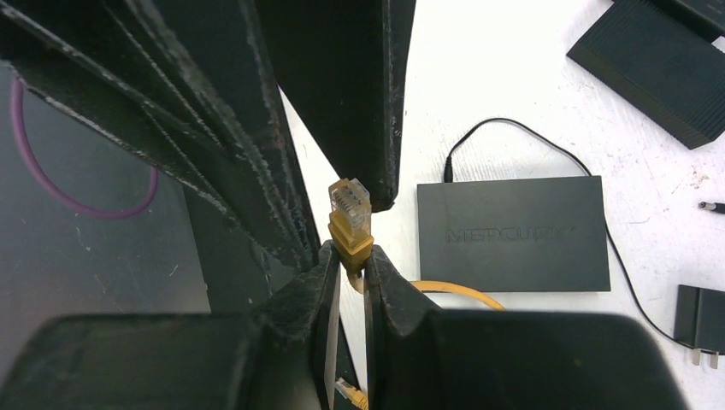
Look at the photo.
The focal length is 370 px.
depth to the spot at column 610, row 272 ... 33.1 centimeters
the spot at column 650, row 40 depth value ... 32.0 centimeters
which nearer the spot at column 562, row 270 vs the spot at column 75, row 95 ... the spot at column 75, row 95
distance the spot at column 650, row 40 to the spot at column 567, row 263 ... 20.9 centimeters
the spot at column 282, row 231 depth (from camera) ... 8.9 centimeters
